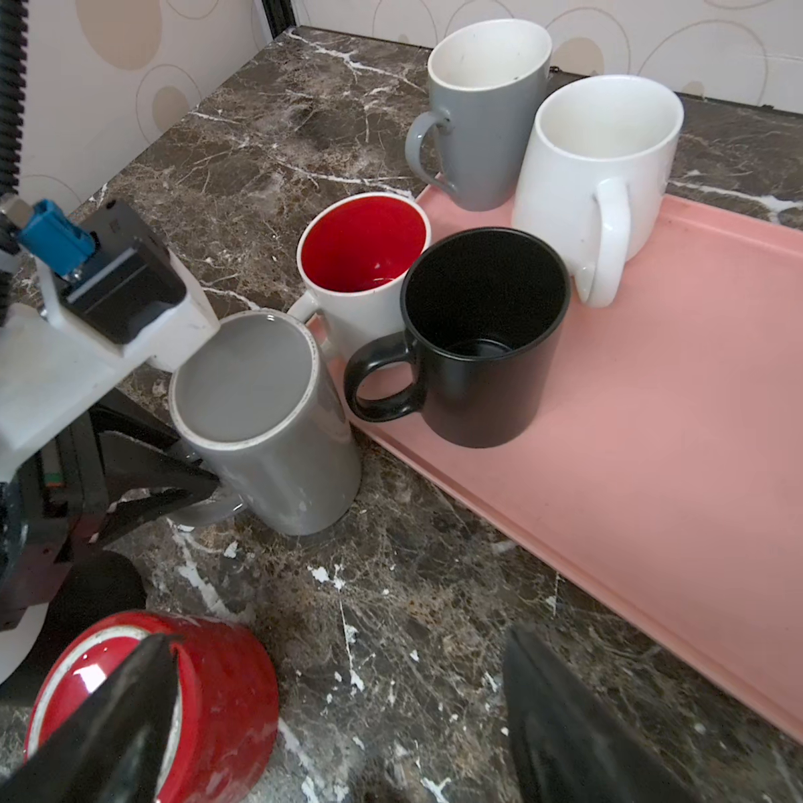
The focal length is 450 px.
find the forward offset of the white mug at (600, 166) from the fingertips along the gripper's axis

223 mm

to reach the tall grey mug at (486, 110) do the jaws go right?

Yes

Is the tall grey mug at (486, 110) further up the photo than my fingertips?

Yes

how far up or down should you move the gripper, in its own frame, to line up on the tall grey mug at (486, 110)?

Up: 112 mm

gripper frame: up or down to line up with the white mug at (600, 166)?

Up

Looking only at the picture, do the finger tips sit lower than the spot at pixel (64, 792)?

No

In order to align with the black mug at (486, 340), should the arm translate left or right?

Right

